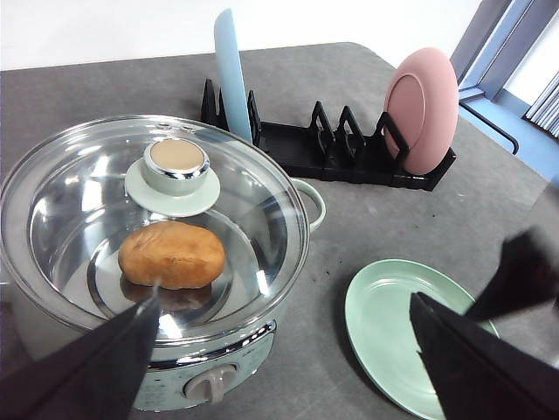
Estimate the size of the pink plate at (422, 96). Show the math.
Physical size ~ 16.9 cm
Edges: (408, 57), (441, 159)
Apparent size = sqrt((441 - 408)**2 + (159 - 57)**2) = 107 px
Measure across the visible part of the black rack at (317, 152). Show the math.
Physical size ~ 10.6 cm
Edges: (343, 180), (353, 117)
Apparent size = sqrt((353 - 343)**2 + (180 - 117)**2) = 64 px
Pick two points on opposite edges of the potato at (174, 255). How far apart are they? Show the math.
Physical size ~ 9.3 cm
Edges: (120, 247), (224, 263)
Apparent size = sqrt((224 - 120)**2 + (263 - 247)**2) = 105 px
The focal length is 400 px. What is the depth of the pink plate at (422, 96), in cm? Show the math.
Depth = focal length * physical size / apparent size = 400 * 16.9 / 107 = 63.2 cm
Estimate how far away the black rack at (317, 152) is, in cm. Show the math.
Depth = focal length * physical size / apparent size = 400 * 10.6 / 64 = 66.2 cm
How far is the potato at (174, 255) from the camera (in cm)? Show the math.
Depth = focal length * physical size / apparent size = 400 * 9.3 / 105 = 35.4 cm
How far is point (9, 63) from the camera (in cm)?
61.0
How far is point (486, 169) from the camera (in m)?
0.823
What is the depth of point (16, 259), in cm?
26.9
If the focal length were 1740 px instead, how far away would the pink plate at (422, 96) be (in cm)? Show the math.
Depth = focal length * physical size / apparent size = 1740 * 16.9 / 107 = 274.8 cm
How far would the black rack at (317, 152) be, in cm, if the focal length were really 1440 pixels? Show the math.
Depth = focal length * physical size / apparent size = 1440 * 10.6 / 64 = 238.5 cm
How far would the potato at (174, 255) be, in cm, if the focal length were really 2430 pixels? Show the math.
Depth = focal length * physical size / apparent size = 2430 * 9.3 / 105 = 215.2 cm
